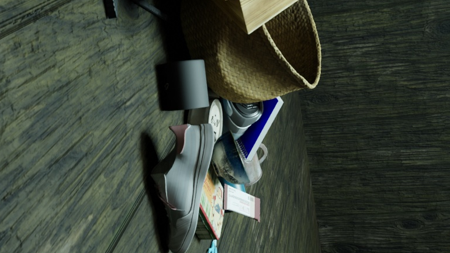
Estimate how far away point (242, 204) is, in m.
1.190
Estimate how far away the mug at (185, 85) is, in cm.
100.9
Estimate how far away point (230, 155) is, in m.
1.056
